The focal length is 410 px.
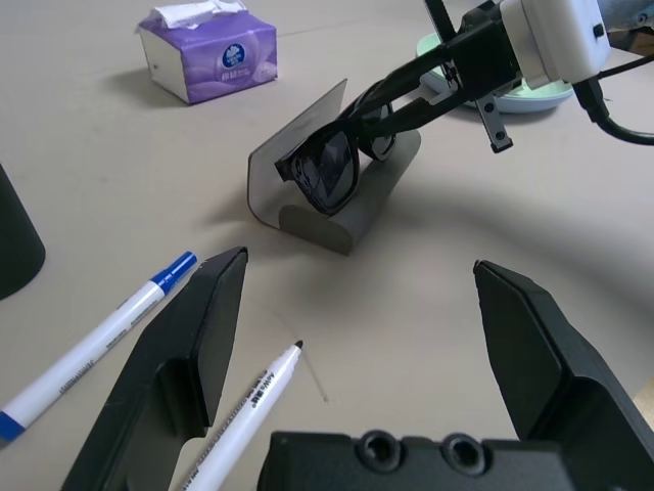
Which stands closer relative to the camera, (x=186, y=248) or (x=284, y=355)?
(x=284, y=355)

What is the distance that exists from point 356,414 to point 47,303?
0.20m

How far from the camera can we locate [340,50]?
57.1cm

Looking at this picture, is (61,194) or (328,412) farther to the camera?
(61,194)

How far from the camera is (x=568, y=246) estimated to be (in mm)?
306

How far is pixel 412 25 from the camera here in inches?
26.25

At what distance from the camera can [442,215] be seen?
326 millimetres

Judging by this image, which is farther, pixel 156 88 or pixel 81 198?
pixel 156 88

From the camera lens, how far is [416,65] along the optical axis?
0.26 metres

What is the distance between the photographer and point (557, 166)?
0.38m

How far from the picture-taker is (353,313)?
0.25 meters

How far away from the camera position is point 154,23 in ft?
1.36

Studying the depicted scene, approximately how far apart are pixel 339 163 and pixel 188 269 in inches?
4.98

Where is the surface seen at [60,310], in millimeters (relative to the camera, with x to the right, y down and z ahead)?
(-164, 38, 246)

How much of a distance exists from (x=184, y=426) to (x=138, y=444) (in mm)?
20

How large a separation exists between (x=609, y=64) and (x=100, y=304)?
0.72 metres

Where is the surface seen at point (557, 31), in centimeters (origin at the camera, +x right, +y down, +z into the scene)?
(11.2, -10.6, 19.3)

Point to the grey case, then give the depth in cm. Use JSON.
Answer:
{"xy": [366, 201], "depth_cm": 29.6}
